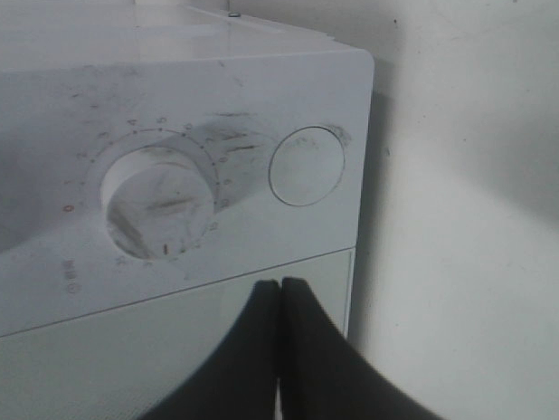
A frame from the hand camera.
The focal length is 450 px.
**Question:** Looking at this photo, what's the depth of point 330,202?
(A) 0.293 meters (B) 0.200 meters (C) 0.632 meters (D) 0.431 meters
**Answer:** (B)

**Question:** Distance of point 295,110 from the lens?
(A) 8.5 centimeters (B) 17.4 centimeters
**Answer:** (B)

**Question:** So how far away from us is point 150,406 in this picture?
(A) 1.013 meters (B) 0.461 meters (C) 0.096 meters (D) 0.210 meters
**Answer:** (D)

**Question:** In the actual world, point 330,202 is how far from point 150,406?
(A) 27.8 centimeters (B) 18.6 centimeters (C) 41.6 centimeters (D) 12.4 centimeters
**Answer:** (D)

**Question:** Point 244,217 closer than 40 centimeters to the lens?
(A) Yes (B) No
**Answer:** (A)

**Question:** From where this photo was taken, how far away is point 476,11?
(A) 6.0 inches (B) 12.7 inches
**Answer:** (A)

